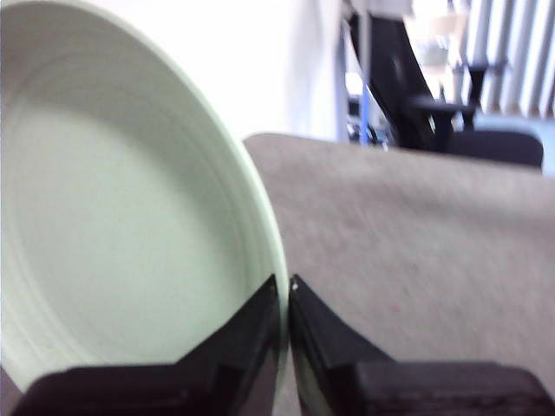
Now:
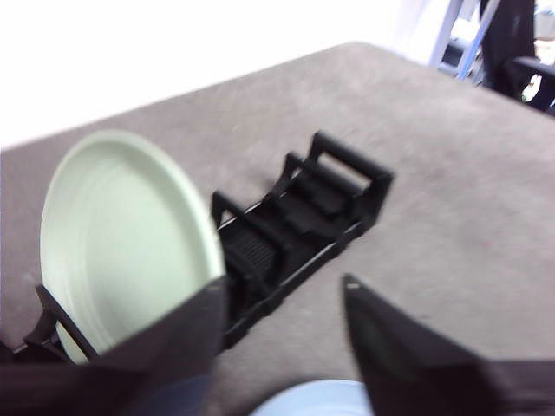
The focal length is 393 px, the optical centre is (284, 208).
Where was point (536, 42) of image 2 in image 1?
[425, 75]
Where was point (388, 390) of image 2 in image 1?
on the gripper
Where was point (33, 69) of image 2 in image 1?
out of view
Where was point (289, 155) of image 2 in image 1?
hidden
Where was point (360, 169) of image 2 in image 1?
hidden
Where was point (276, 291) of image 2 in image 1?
out of view
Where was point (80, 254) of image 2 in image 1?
out of view
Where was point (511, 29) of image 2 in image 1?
[397, 77]
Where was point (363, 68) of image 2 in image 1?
[263, 159]
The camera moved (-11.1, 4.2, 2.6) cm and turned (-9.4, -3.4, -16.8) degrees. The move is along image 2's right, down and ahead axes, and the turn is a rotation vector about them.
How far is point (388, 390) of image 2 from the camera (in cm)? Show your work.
In image 1: it moves with the camera, so can't triangulate
Depth by eye ≈ 9.2 cm
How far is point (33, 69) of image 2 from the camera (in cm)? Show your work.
In image 1: out of view, so can't triangulate
Depth by eye ≈ 49.4 cm
